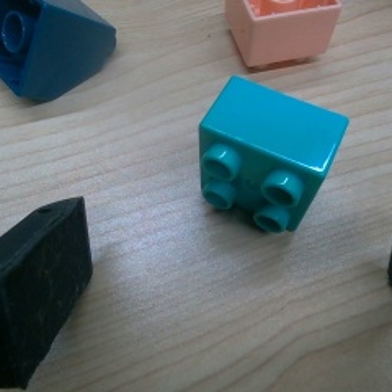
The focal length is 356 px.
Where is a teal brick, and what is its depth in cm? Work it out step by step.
Position in the image: (271, 150)
Edges: (200, 129), (322, 181)
Size in the image = sqrt((322 - 200)^2 + (181 - 129)^2) = 133 px
Actual size: about 3.1 cm
Depth = focal length * actual size / size in the image = 356 * 3.1 / 133 = 8.3 cm
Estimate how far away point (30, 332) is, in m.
0.063
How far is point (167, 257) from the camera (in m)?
0.103
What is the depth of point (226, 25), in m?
0.150
